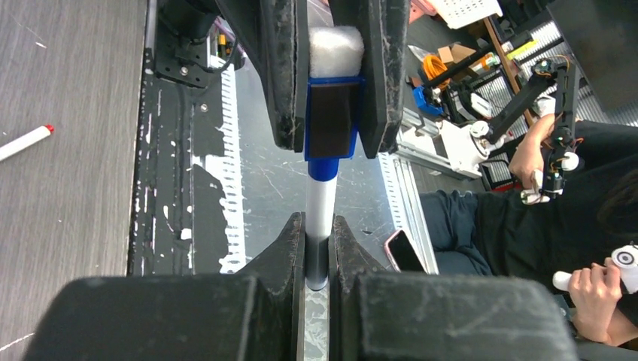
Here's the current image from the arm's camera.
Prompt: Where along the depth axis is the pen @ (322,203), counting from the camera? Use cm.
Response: 10.4

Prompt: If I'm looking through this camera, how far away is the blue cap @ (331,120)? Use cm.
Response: 7.8

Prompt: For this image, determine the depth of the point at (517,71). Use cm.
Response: 265.9

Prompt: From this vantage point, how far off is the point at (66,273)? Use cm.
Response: 28.5

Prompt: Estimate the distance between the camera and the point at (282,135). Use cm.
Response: 7.4

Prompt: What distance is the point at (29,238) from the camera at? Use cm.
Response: 27.7

